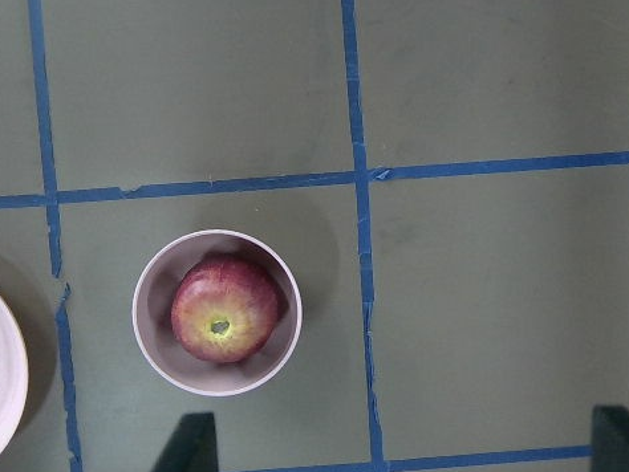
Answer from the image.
Does the TCP fall short of the apple after 4.6 inches along its heading?
[A] No
[B] Yes
=> [B] Yes
i need the depth for the bowl at 202,378
[A] 17.8 inches
[B] 5.0 inches
[C] 2.6 inches
[D] 9.4 inches
=> [A] 17.8 inches
How far is the apple laterally from where the fingertips are?
[A] left 4.0 inches
[B] right 4.0 inches
=> [A] left 4.0 inches
Which way is the bowl at 202,378 from the fingertips, left or right, and how far?
[A] left 5.0 inches
[B] right 5.0 inches
=> [A] left 5.0 inches
